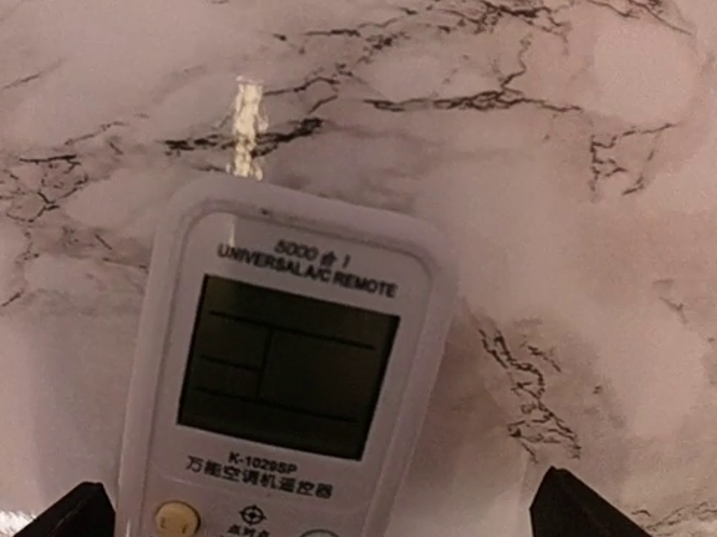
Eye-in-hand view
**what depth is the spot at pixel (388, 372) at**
Approximately 8.0 centimetres.

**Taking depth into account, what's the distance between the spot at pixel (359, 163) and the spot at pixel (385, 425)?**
Approximately 4.9 centimetres.

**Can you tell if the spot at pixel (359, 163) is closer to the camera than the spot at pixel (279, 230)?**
No.

